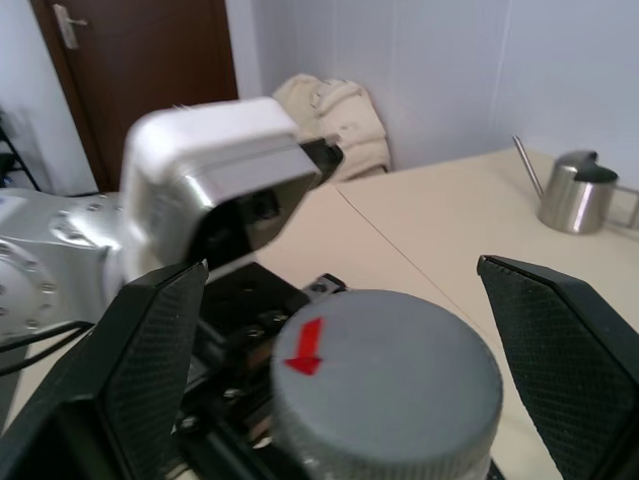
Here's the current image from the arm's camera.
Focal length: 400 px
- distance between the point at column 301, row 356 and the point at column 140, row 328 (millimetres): 30
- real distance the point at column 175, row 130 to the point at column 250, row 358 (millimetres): 71
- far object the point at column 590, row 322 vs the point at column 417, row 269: point at column 417, row 269
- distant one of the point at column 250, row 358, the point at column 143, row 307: point at column 250, row 358
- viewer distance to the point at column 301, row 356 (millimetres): 77
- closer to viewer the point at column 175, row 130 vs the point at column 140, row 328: point at column 140, row 328
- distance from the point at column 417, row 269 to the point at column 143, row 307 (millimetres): 418
